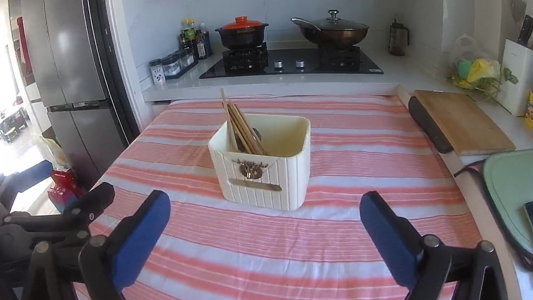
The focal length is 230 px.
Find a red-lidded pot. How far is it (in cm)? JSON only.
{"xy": [242, 35], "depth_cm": 96.3}
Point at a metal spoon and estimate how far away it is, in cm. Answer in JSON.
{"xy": [256, 134], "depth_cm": 46.6}
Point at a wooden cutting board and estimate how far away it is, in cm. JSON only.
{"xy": [462, 122], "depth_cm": 42.1}
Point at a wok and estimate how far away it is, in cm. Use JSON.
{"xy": [329, 30], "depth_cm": 83.4}
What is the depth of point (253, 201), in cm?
40.4
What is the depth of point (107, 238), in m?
0.069
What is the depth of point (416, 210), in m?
0.336
